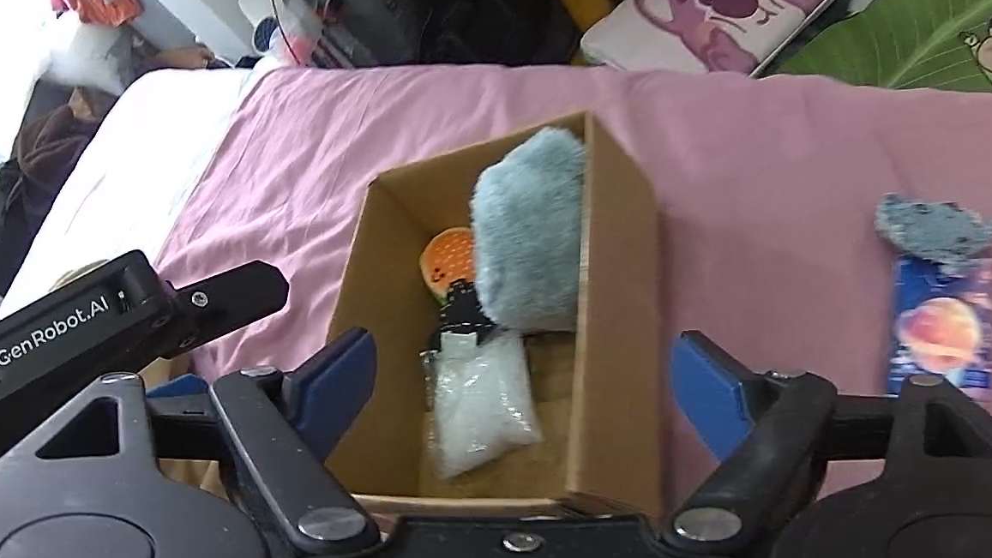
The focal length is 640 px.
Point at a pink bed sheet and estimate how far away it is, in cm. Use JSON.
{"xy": [772, 175], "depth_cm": 34.1}
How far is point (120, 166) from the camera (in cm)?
87.7
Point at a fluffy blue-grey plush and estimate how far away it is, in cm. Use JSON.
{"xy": [529, 198], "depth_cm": 29.0}
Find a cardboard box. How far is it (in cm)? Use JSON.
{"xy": [596, 380], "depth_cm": 23.7}
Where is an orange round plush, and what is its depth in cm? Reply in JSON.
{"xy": [448, 261], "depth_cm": 38.8}
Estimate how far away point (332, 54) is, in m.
1.25
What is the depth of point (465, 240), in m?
0.39
